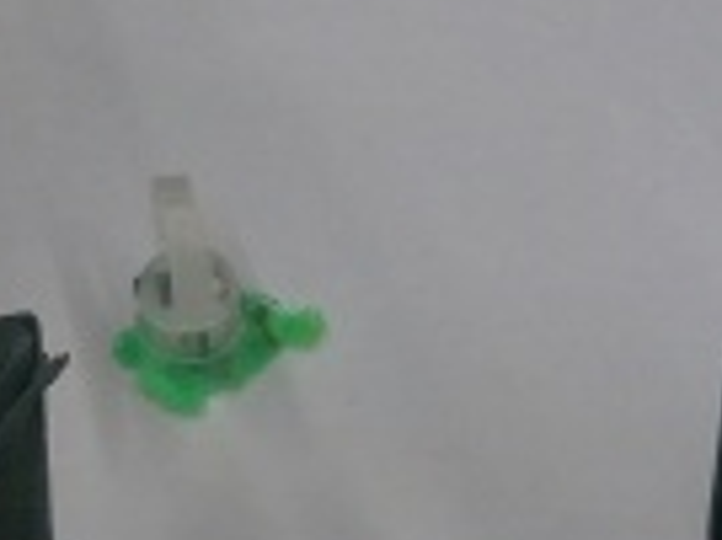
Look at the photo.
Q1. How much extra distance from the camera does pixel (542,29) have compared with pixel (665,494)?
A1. 2.6 in

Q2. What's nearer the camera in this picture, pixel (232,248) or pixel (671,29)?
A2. pixel (232,248)

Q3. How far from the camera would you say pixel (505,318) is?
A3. 7.0 in

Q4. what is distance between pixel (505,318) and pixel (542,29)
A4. 2.8 in

